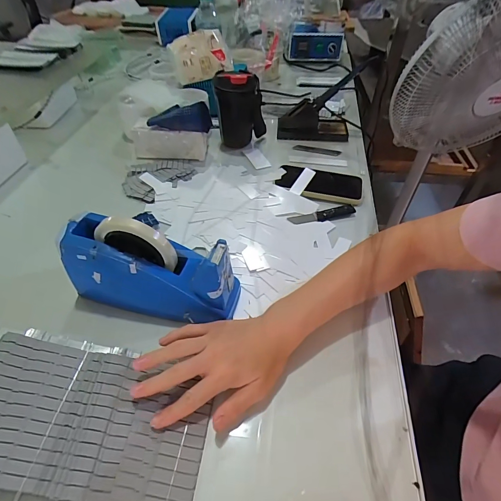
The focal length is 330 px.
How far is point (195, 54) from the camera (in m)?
0.692
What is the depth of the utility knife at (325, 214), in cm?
55.8
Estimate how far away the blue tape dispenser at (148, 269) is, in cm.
40.0
